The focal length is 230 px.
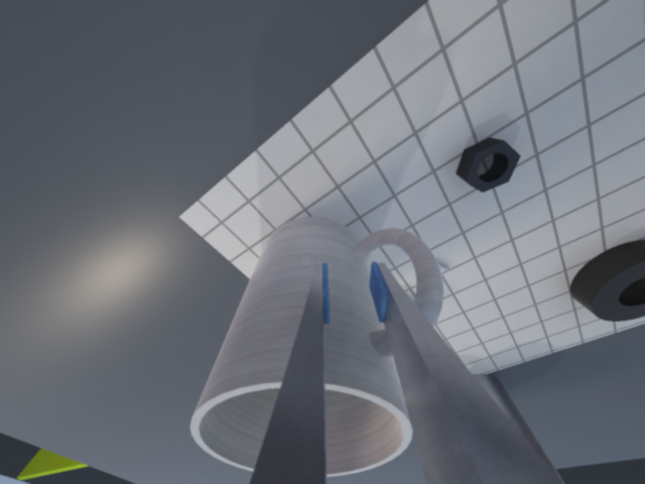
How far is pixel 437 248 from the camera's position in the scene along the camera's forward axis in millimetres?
178

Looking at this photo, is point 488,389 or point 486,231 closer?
point 486,231

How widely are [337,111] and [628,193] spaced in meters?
0.202

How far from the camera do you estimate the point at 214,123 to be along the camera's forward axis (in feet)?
0.447

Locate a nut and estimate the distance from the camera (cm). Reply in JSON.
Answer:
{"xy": [497, 167], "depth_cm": 14.1}

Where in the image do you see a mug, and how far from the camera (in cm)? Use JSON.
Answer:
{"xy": [346, 348], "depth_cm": 8.0}

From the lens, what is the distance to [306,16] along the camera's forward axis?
112mm

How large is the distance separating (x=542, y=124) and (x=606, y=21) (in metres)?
0.045

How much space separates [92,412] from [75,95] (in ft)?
1.353

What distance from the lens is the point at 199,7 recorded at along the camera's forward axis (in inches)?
4.37

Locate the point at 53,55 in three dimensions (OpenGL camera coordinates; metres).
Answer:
(-0.139, 0.097, -0.121)

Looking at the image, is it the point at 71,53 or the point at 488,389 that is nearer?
the point at 71,53

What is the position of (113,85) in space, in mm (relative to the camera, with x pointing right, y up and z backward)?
(-114, 86, -127)

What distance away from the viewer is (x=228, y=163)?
0.148 m

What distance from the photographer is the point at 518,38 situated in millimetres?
115

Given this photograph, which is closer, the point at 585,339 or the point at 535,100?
the point at 535,100

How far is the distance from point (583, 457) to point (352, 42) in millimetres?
685

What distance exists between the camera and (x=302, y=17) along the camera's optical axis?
11.3cm

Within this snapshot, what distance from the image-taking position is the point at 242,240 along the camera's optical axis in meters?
0.176
